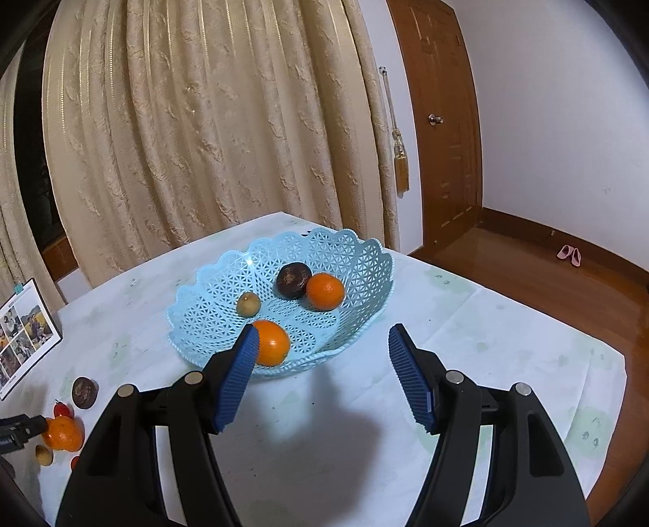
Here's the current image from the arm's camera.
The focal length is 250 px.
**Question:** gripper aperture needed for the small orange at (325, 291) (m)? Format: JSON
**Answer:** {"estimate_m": 0.037}

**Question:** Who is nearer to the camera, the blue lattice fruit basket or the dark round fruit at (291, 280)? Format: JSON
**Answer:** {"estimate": "blue lattice fruit basket"}

